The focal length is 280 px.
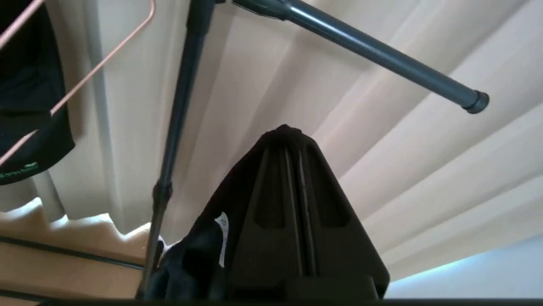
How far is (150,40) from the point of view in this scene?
44.1 cm

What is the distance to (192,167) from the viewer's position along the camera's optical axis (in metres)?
0.720

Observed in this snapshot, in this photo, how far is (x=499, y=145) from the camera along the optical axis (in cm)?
56.2

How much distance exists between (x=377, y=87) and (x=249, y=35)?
0.246 m

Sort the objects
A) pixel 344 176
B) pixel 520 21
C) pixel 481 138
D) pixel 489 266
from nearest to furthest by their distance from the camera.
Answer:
1. pixel 520 21
2. pixel 481 138
3. pixel 344 176
4. pixel 489 266

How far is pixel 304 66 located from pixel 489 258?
0.952m

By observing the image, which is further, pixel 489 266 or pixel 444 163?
pixel 489 266

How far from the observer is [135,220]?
3.316 feet

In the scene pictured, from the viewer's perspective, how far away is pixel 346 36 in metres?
0.249

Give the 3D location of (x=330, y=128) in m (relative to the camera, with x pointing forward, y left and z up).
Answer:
(0.584, -0.131, 0.054)

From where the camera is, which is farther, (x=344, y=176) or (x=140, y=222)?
(x=140, y=222)

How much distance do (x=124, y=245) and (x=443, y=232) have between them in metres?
1.168

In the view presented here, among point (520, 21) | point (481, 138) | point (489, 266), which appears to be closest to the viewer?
point (520, 21)

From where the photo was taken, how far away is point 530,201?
70.6 cm

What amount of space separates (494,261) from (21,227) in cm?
166.5

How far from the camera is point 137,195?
0.869 metres

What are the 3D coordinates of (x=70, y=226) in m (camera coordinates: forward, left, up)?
(1.055, 0.776, -0.284)

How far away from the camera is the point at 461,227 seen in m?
0.829

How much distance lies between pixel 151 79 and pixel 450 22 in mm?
501

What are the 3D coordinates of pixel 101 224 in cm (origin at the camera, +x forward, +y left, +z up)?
(110.1, 68.3, -28.8)

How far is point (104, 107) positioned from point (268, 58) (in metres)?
0.369

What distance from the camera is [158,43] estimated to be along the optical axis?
1.465 feet

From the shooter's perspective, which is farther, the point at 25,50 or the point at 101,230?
the point at 101,230
